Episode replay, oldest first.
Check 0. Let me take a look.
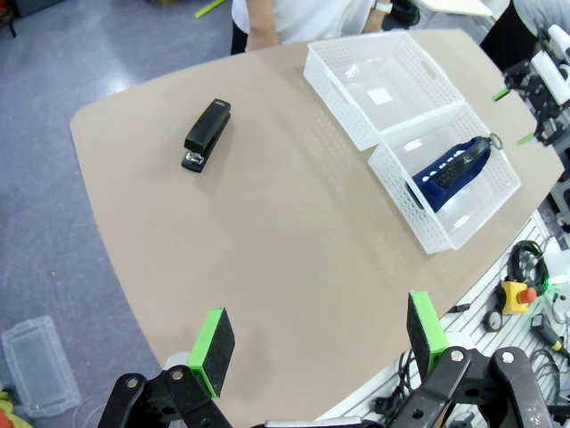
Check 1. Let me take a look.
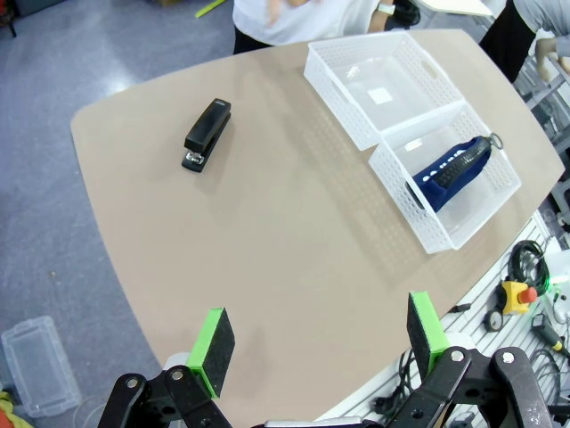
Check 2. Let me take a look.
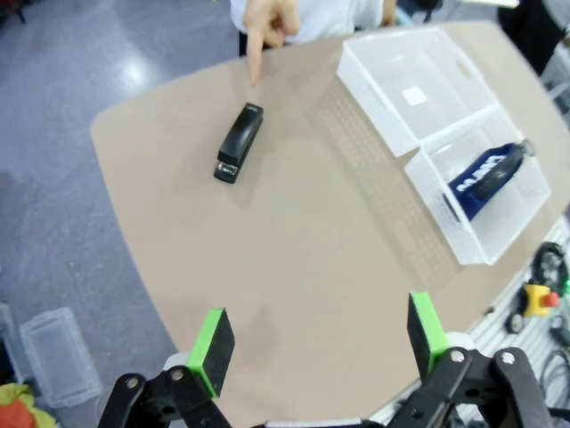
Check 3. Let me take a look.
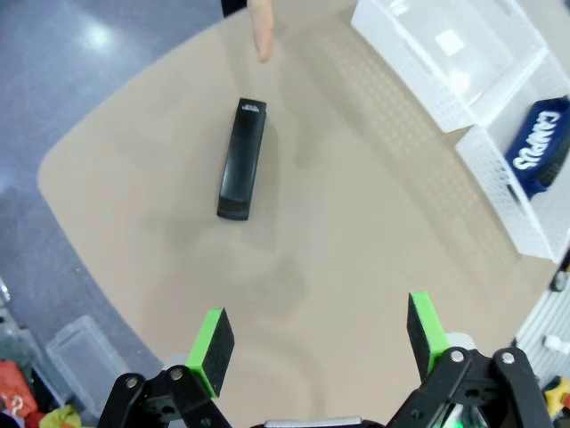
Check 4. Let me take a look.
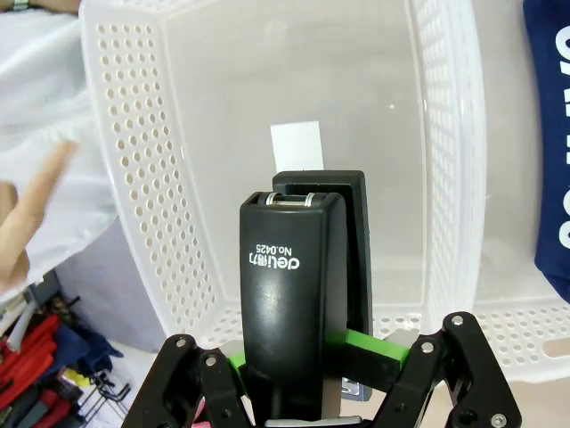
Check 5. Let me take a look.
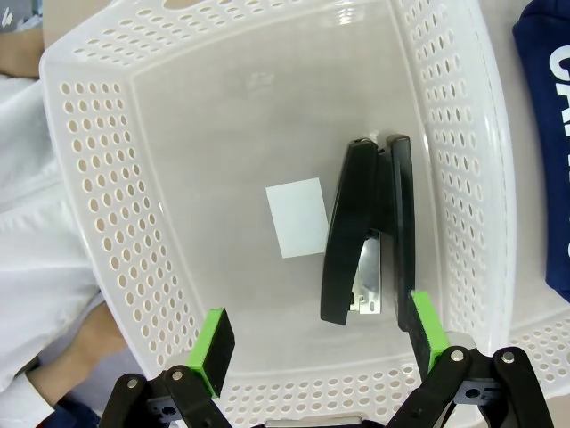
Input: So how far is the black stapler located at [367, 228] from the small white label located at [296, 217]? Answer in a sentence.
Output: The distance of the black stapler located at [367, 228] from the small white label located at [296, 217] is about 5.3 cm.
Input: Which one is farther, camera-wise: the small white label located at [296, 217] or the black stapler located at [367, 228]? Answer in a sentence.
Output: Out of the small white label located at [296, 217] and the black stapler located at [367, 228], the one further from the camera is the small white label.
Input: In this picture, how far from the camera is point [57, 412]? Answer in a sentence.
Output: The distance between the lens and point [57, 412] is 161.1 cm.
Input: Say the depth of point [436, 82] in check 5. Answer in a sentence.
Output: Point [436, 82] in check 5 is at a depth of 14.9 cm.
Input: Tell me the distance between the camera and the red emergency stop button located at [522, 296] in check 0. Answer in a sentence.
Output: Seen from the camera, the red emergency stop button located at [522, 296] in check 0 lies at a depth of 62.0 cm.
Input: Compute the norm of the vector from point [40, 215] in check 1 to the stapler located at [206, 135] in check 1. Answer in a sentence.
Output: The stapler located at [206, 135] in check 1 lies at a distance from point [40, 215] in check 1 of about 128.3 cm.
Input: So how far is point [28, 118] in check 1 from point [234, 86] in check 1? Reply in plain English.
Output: Straight-line distance, point [28, 118] in check 1 to point [234, 86] in check 1: 158.9 cm.
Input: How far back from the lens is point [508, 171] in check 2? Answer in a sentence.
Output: Judging by eye, point [508, 171] in check 2 is 45.6 cm from the camera.
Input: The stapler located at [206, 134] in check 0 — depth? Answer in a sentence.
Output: The camera sees the stapler located at [206, 134] in check 0 at a depth of 42.8 cm.
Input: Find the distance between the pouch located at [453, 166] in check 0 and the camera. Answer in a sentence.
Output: From where the picture was taken, the pouch located at [453, 166] in check 0 is about 47.8 cm away.
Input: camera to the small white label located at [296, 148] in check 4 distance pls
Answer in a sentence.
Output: From the lens, the small white label located at [296, 148] in check 4 is about 22.6 cm away.
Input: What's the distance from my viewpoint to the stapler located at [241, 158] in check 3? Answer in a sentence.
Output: The camera's distance to the stapler located at [241, 158] in check 3 comes out to 28.0 cm.
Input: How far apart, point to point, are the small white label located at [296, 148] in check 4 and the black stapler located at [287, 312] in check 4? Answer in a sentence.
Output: The straight-line distance between the small white label located at [296, 148] in check 4 and the black stapler located at [287, 312] in check 4 is 15.5 cm.
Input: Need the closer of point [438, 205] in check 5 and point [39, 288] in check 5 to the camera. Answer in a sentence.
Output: Of point [438, 205] in check 5 and point [39, 288] in check 5, the camera is closer to point [438, 205] in check 5.
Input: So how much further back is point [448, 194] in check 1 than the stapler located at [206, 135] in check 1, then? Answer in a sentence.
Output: With the stapler located at [206, 135] in check 1 set to zero depth, point [448, 194] in check 1 sits at 11.7 cm.
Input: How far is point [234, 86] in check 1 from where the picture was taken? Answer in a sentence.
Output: The camera is separated from point [234, 86] in check 1 by 53.9 cm.
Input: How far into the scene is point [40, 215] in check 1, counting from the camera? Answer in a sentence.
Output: The estimated depth of point [40, 215] in check 1 from the camera is 119.1 cm.
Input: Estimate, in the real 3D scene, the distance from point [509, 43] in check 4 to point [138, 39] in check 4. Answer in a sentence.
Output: The real-world distance between point [509, 43] in check 4 and point [138, 39] in check 4 is approximately 25.8 cm.
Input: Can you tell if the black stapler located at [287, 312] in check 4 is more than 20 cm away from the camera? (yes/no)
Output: No
